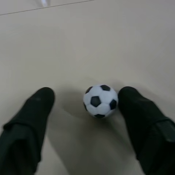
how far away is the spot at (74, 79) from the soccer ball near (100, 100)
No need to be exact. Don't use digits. Four centimetres
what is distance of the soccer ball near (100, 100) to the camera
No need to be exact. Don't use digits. Nine centimetres
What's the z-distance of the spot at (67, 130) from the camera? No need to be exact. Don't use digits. Ten centimetres
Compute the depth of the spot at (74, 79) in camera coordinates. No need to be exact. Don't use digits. Twelve centimetres
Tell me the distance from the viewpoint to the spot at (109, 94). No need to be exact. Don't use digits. Nine centimetres
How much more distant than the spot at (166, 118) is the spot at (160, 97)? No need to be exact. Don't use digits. Four centimetres
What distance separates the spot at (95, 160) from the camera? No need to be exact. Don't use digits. Nine centimetres
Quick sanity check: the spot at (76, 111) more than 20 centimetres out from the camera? No
